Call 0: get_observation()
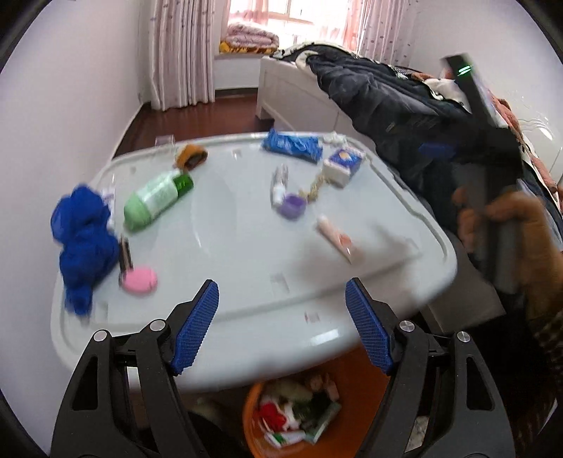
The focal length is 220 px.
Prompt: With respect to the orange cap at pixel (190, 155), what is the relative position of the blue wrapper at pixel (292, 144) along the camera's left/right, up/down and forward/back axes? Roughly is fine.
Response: 0.18 m to the right, 0.04 m up, 0.08 m forward

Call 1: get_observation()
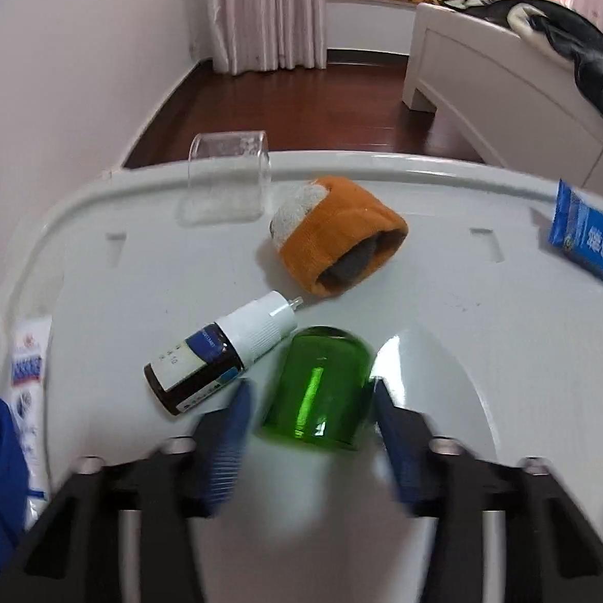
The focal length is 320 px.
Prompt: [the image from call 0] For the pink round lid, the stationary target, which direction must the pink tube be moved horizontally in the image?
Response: Left

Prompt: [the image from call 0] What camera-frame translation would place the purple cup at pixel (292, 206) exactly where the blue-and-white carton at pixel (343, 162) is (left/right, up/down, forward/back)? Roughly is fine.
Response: 0.10 m to the right, 0.09 m up, 0.07 m forward

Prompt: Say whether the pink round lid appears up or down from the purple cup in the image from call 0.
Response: Down

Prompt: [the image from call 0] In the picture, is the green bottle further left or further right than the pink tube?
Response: Left

